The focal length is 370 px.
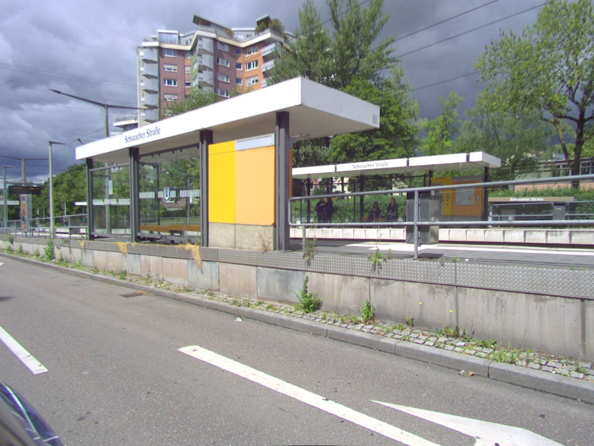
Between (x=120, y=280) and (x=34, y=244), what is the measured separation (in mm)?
11276

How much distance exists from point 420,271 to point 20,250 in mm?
22264

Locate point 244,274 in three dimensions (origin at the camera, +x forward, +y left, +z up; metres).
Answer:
(6.94, 0.98, -0.93)

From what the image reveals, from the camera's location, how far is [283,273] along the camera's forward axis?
6186 millimetres

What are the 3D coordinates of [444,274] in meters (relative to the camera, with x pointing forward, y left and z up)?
(4.26, -1.72, -0.58)

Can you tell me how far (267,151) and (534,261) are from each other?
4.33 meters

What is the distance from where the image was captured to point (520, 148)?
3140 centimetres

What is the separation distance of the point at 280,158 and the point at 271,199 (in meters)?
0.70

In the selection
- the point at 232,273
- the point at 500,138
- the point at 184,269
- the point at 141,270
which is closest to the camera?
the point at 232,273

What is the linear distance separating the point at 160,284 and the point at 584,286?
7.90 meters

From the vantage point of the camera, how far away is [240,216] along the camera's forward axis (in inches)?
277

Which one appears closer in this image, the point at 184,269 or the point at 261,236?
the point at 261,236

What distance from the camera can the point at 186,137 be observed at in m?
8.76

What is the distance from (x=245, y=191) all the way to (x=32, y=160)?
174ft

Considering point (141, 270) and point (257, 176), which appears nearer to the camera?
point (257, 176)

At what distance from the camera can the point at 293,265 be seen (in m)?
5.99

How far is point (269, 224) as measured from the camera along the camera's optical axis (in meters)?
6.48

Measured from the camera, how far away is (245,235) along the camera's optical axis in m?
6.93

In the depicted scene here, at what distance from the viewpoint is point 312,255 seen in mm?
5727

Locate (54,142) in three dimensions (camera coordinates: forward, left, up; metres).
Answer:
(16.30, 10.34, 3.34)

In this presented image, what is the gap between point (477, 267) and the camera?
158 inches

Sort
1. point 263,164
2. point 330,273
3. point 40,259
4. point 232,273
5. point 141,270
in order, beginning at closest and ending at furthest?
point 330,273 → point 263,164 → point 232,273 → point 141,270 → point 40,259

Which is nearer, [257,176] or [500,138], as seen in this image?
[257,176]
